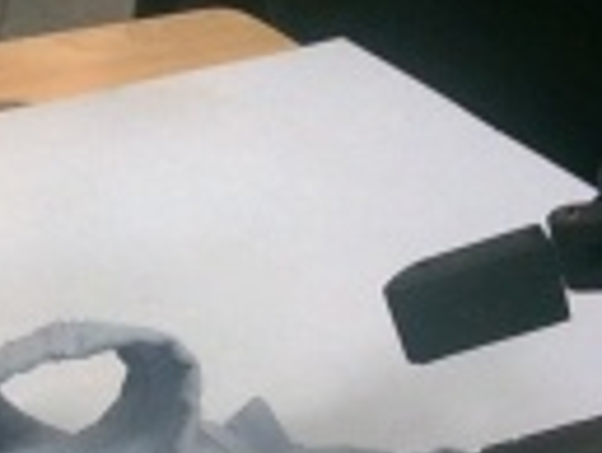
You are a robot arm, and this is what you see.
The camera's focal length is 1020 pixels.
How much distance separates the camera from the point at <221, 343>? Answer in a sentence.
=> The camera sees the point at <221, 343> at a depth of 39.8 cm.
What's the distance to the point at <455, 119> from the camera position? Answer in a sentence.
=> The point at <455, 119> is at a depth of 62.8 cm.
Of the point at <128, 310> and the point at <543, 254>, which has the smaller depth? Answer in a sentence.
=> Of the point at <128, 310> and the point at <543, 254>, the lower depth value goes to the point at <543, 254>.
